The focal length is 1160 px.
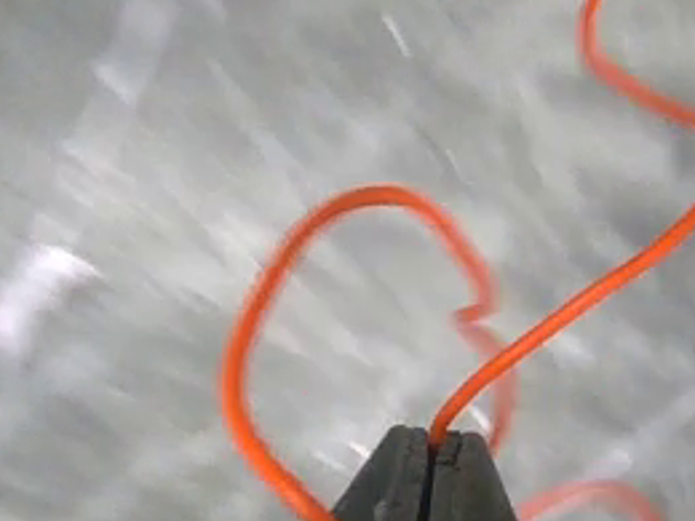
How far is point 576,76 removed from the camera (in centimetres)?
20.9

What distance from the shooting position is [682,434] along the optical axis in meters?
0.219

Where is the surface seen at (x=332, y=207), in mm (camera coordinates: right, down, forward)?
(-2, -10, 226)

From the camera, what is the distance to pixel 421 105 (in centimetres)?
21.7

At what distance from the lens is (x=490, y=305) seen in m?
0.222

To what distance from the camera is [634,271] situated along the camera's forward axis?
21.4 cm

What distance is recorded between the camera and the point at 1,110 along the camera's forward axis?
238 mm

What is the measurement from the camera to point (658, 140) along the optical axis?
0.682 ft

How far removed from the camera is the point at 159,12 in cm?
22.5

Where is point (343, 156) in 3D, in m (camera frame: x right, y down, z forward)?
(0.000, -0.020, 0.223)

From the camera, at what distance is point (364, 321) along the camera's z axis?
0.229 metres

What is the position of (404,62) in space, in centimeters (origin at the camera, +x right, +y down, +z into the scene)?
(1.1, -3.6, 21.6)
